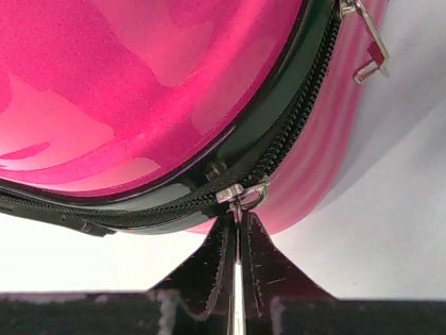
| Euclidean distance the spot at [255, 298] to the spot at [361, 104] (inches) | 7.2 |
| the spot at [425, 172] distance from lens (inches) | 8.3 |
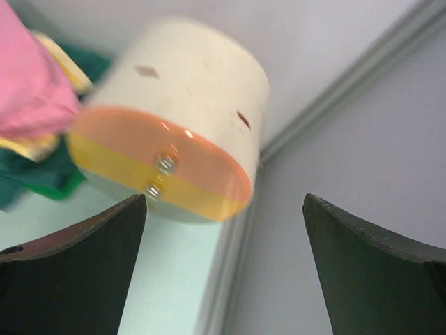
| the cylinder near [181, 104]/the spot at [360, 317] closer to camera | spot at [360, 317] |
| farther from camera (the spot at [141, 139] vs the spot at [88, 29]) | spot at [88, 29] |
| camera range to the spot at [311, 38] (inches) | 14.8 |
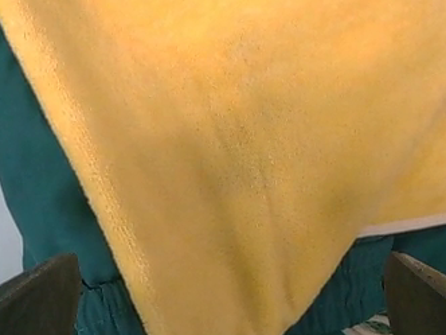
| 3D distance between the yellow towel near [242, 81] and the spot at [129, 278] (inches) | 4.5 |
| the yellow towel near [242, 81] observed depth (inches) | 10.5 |
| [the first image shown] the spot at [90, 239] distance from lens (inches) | 11.8 |
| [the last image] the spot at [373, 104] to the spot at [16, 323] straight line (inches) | 8.1 |
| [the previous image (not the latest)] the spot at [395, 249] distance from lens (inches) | 3.0 |
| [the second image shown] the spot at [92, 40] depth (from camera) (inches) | 18.4 |
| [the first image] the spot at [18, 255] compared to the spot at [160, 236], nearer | spot at [160, 236] |
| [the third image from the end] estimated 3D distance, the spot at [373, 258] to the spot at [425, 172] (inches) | 2.0 |
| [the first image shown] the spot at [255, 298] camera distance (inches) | 3.0 |
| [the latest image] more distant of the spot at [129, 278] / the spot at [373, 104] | spot at [373, 104] |
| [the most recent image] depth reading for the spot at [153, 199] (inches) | 9.2 |
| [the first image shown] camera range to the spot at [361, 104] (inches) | 9.1 |
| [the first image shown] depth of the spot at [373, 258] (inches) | 8.3 |
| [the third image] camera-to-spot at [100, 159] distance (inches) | 8.8 |
